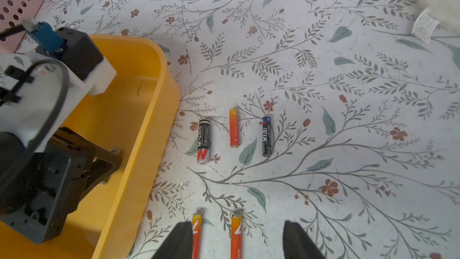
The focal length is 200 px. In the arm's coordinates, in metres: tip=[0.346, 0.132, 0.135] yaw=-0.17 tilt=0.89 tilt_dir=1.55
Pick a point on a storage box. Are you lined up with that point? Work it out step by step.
Storage box: pixel (144, 155)
Where the gripper would land if lowered vertically: (260, 225)
Offset right in the picture: about -0.107 m
Offset up in the picture: about 0.058 m
Picture right, in the arm's axes = (cos(yaw), sin(yaw)) = (cos(-0.17), sin(-0.17)) = (0.986, -0.169)
Picture up, in the arm's axes = (-sin(yaw), cos(yaw)) = (0.169, 0.986)
Move = offset right * picture right + offset up * picture up = -0.107 * (0.986, -0.169) + 0.058 * (0.169, 0.986) = (-0.096, 0.075) m
Goal = tip + move = (0.346, 0.132) + (-0.096, 0.075) = (0.250, 0.207) m
Distance to move = sqrt((-0.096)^2 + 0.075^2) = 0.122 m
Lined up (within 0.02 m)? 0.122 >= 0.02, so no
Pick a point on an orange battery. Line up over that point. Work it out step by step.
Orange battery: pixel (236, 240)
Where the gripper would land if lowered vertically: (260, 225)
Offset right in the picture: about -0.022 m
Offset up in the picture: about -0.013 m
Picture right, in the arm's axes = (cos(yaw), sin(yaw)) = (cos(-0.17), sin(-0.17)) = (0.986, -0.169)
Picture up, in the arm's axes = (-sin(yaw), cos(yaw)) = (0.169, 0.986)
Move = offset right * picture right + offset up * picture up = -0.022 * (0.986, -0.169) + (-0.013) * (0.169, 0.986) = (-0.024, -0.009) m
Goal = tip + move = (0.346, 0.132) + (-0.024, -0.009) = (0.322, 0.123) m
Distance to move = sqrt((-0.024)^2 + (-0.009)^2) = 0.026 m
Already lined up (within 0.02 m)? 0.026 >= 0.02, so no
